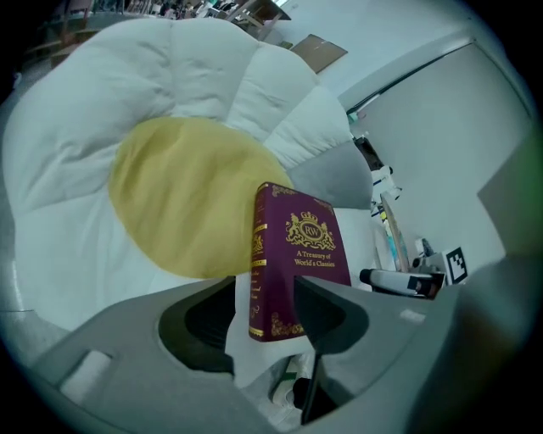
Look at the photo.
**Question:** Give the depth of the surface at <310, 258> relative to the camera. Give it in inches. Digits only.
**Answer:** 6.7

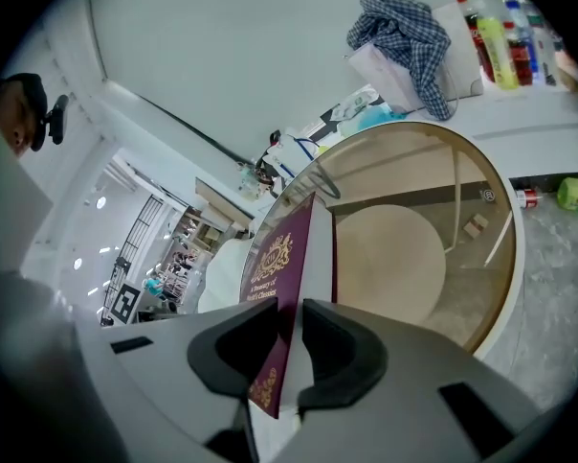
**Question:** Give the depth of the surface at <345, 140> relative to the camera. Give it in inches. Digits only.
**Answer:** 16.2

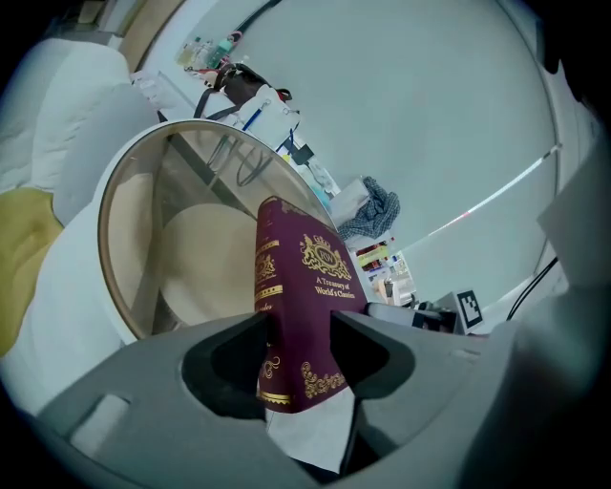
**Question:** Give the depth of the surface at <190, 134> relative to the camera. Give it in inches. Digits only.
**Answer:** 8.0

